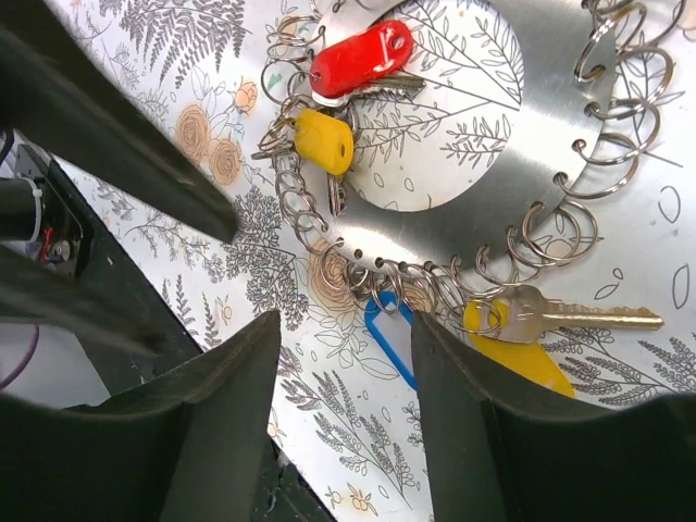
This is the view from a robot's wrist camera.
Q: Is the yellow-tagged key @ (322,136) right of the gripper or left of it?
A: left
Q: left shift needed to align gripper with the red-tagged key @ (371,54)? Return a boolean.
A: False
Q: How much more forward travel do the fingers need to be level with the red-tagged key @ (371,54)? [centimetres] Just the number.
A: 10.0
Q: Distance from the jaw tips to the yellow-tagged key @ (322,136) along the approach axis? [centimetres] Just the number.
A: 8.7
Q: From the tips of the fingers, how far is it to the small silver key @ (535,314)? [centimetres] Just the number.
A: 6.6
